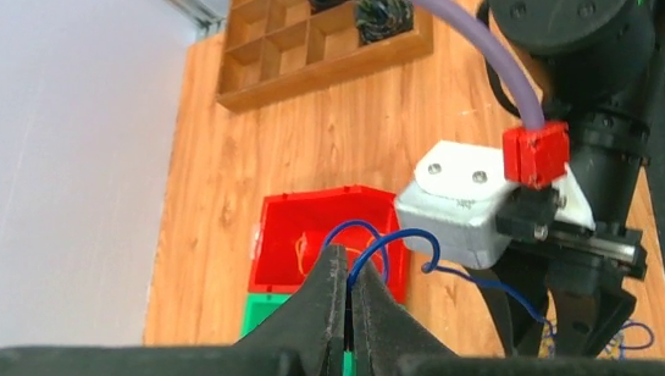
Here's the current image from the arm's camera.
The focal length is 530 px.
The distance between the camera and point (44,176) comes out to 732 mm.
Of the two, point (319,175) and point (120,9), the farther is point (120,9).
The distance between the camera and point (115,76) comes out to 859 mm.
The camera is separated from point (276,66) by 834 mm.
The Euclidean distance from point (211,110) to point (177,285) measures 295 mm.
Point (211,110) is at a depth of 901 mm.
From where the picture was taken, point (177,285) is about 807 mm away.
